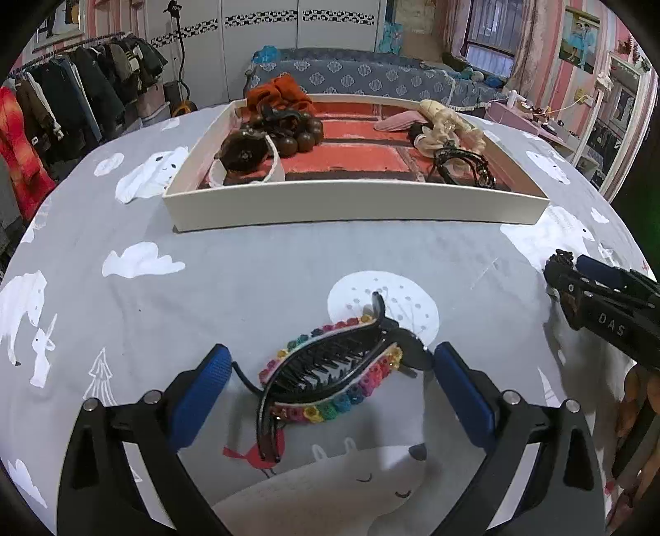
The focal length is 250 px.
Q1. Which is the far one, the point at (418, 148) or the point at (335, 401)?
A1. point at (418, 148)

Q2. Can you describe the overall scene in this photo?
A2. A table with a grey cloth printed with white animals and clouds stands in a bedroom, with a shallow white-edged tray of hair accessories on it and a dark claw clip with colourful trim between two gripper fingers. Another gripper reaches in from the right. Behind the table are a bed, a rack of clothes, pink striped walls and a mirror.

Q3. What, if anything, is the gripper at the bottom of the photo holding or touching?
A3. It appears to be gripping a dark hair claw clip with colourful trim between its two blue-padded fingers.

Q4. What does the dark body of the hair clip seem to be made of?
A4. Shiny plastic

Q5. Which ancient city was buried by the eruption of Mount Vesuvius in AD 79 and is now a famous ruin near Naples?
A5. Pompeii

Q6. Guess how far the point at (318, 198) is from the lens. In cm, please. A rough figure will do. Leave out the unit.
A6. 16

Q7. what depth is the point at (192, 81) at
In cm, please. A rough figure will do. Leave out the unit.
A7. 220

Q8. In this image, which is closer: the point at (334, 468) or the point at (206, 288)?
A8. point at (334, 468)

